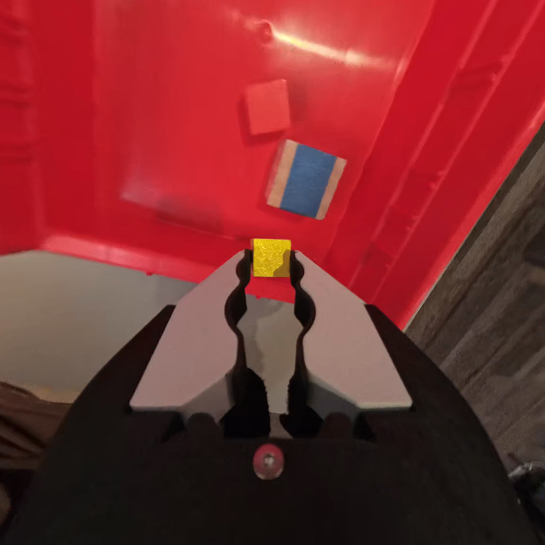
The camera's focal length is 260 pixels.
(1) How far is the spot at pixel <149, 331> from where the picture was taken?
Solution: Maybe 0.083 m.
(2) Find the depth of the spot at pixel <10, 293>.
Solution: Depth: 0.223 m.
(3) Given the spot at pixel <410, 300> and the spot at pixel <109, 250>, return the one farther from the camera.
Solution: The more distant is the spot at pixel <109, 250>.
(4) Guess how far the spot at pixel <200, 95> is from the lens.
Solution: Maybe 0.173 m.
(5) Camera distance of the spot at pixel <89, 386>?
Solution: Estimated at 0.066 m.
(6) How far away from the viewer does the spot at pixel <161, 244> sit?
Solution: Roughly 0.177 m from the viewpoint.
